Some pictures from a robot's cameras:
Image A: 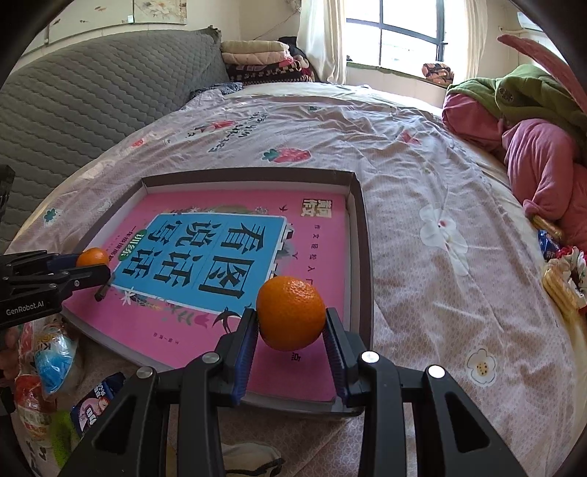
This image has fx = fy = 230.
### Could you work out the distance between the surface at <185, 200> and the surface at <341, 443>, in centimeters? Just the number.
29.6

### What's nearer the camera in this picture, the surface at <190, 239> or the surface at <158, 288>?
surface at <158, 288>

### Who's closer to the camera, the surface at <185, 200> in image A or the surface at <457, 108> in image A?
surface at <185, 200> in image A

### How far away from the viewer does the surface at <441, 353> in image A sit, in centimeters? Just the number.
12.6

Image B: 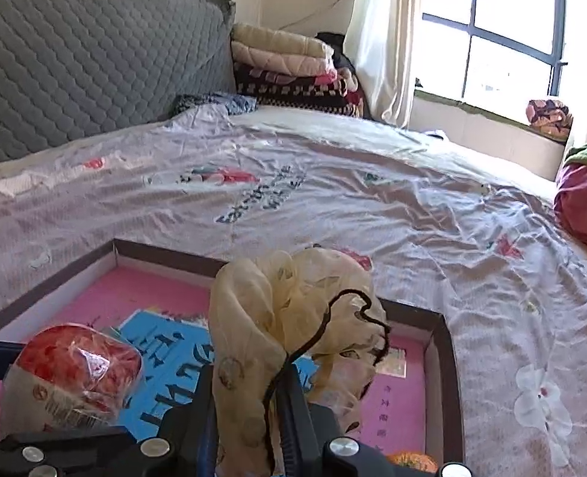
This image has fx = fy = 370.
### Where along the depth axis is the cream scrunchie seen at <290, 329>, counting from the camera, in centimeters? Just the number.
11.4

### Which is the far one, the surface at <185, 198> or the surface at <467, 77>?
surface at <467, 77>

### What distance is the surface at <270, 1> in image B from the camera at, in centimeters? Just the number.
241.1

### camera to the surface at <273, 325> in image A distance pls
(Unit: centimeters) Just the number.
10.2

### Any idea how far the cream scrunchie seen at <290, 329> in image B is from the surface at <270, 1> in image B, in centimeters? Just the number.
295.6

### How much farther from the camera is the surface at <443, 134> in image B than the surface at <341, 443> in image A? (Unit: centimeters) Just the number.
221.6

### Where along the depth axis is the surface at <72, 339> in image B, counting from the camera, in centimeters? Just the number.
12.7

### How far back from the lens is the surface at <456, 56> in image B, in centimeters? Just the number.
282.1

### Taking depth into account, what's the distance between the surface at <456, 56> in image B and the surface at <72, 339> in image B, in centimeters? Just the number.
355.6

